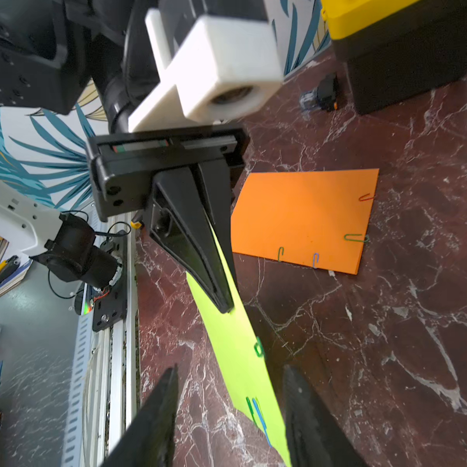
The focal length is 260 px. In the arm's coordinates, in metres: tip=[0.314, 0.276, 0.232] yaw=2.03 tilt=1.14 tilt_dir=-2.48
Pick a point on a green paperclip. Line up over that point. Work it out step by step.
Green paperclip: pixel (259, 347)
Going straight down, the gripper lands at: (276, 398)
Error right in the image ≈ -0.001 m
Error up in the image ≈ 0.020 m
Image right, in the arm's axes = (cos(yaw), sin(yaw)) = (cos(2.03), sin(2.03)) = (-0.443, 0.896)
Image up, in the arm's axes = (-sin(yaw), cos(yaw)) = (-0.896, -0.443)
Move = error right * image right + error up * image up = -0.001 * (-0.443, 0.896) + 0.020 * (-0.896, -0.443) = (-0.017, -0.010) m
Goal = tip + move = (0.314, 0.276) + (-0.017, -0.010) = (0.297, 0.266) m
Distance to move = sqrt((-0.017)^2 + (-0.010)^2) = 0.01972 m
Lined up before moving (within 0.02 m)? 0.01972 < 0.02, so yes
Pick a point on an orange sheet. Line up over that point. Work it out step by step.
Orange sheet: pixel (303, 218)
Going straight down, the gripper lands at: (276, 398)
Error right in the image ≈ 0.017 m
Error up in the image ≈ 0.222 m
Image right, in the arm's axes = (cos(yaw), sin(yaw)) = (cos(2.03), sin(2.03)) = (-0.443, 0.896)
Image up, in the arm's axes = (-sin(yaw), cos(yaw)) = (-0.896, -0.443)
Move = error right * image right + error up * image up = 0.017 * (-0.443, 0.896) + 0.222 * (-0.896, -0.443) = (-0.206, -0.083) m
Goal = tip + move = (0.314, 0.276) + (-0.206, -0.083) = (0.108, 0.193) m
Distance to move = sqrt((-0.206)^2 + (-0.083)^2) = 0.222 m
Lined up before moving (within 0.02 m)? 0.222 >= 0.02, so no
